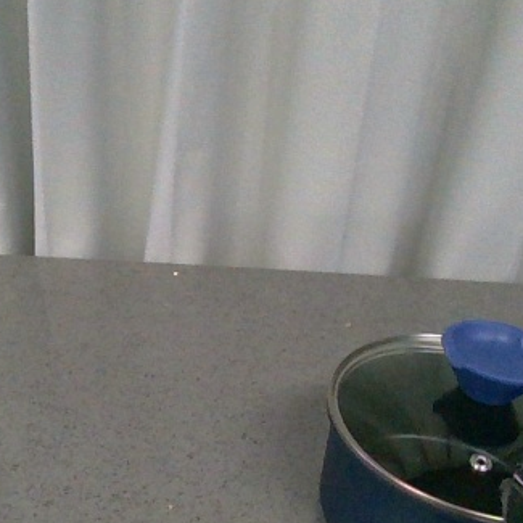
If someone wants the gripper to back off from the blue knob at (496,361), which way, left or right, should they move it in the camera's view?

left

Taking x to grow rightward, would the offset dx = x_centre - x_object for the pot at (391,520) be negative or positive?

negative

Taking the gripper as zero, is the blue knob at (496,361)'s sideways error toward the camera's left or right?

right

